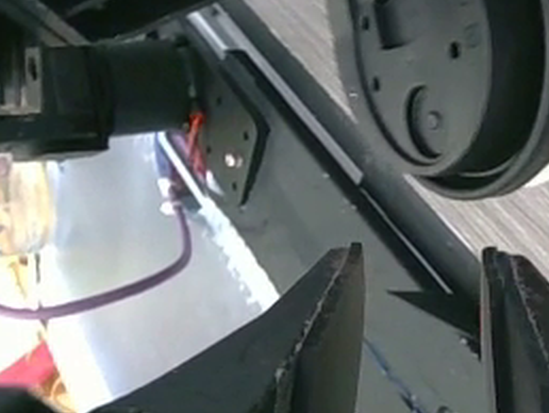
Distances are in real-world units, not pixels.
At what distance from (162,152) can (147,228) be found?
0.089 m

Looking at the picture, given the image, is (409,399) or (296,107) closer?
(409,399)

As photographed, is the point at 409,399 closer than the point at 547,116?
No

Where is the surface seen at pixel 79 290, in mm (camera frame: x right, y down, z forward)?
(-199, 87, 940)

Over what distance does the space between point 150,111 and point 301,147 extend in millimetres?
124

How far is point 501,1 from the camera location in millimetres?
181

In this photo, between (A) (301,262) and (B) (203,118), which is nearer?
(A) (301,262)

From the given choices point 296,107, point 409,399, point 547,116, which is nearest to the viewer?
point 547,116

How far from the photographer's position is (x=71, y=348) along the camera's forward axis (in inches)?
39.38

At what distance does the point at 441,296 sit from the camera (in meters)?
0.403

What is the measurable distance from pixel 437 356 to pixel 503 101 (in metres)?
0.238

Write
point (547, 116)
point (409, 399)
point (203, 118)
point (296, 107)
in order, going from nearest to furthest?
point (547, 116)
point (409, 399)
point (296, 107)
point (203, 118)

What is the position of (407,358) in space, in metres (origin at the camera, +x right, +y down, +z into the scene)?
(0.068, 0.078, 0.425)

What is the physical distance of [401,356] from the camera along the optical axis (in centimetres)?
43.0

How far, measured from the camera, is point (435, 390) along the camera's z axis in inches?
16.16

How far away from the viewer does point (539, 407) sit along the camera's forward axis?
0.078m

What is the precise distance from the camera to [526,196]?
1.098 ft

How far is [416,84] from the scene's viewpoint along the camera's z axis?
213mm

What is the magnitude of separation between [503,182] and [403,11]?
52 millimetres

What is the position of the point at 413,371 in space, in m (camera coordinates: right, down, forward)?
(0.071, 0.084, 0.423)

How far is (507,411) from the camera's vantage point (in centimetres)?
11.2

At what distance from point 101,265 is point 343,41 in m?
0.656

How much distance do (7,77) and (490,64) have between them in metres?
0.110
